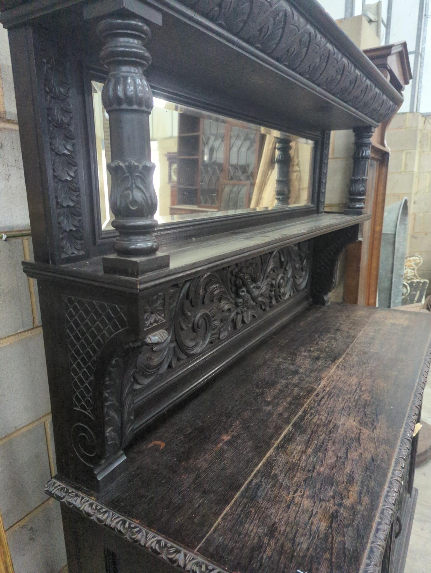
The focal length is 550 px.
The distance from the camera to the mirror frame @ (x=203, y=223) is 6.1 feet.
Of the bevelled mirror @ (x=212, y=164) and the point at (x=273, y=289), the one sitting further away is the point at (x=273, y=289).
The camera is separated from the point at (x=326, y=429) by 5.5 feet.
The camera depth at the wooden shelf @ (x=206, y=249) is 5.1 feet.
The depth of the point at (x=47, y=35) is 4.2 feet.
Measured point to point, the wooden shelf @ (x=206, y=249) and the mirror frame @ (x=203, y=223) are 1.0 feet apart.
